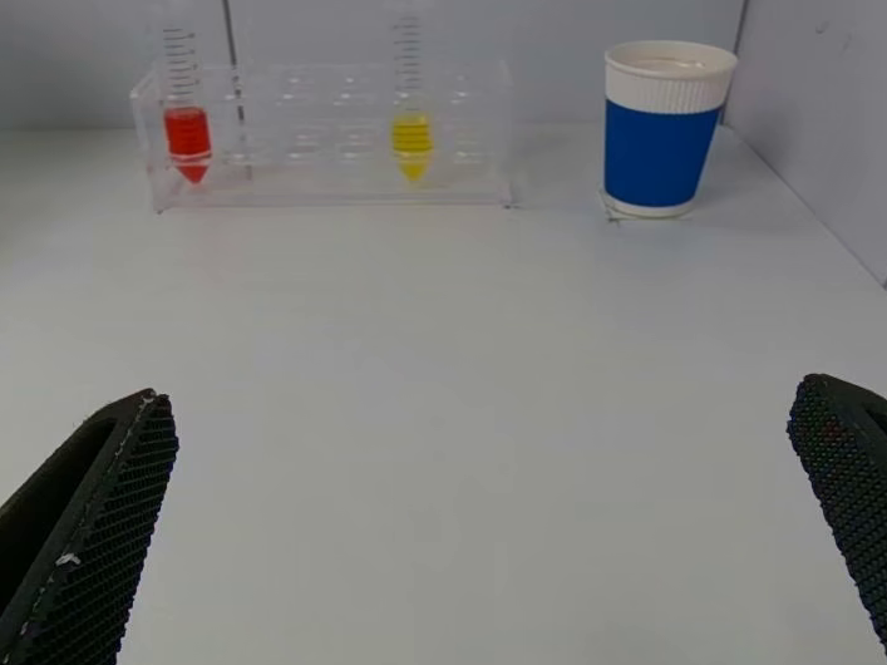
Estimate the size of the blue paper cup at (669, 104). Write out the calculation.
Physical span: about 11.1 cm
Opposite edges: (668, 216), (670, 42)
Span in the image = sqrt((670 - 668)^2 + (216 - 42)^2) = 174 px
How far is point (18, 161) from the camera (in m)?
0.61
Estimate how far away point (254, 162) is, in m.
0.54
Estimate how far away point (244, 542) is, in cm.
29.5
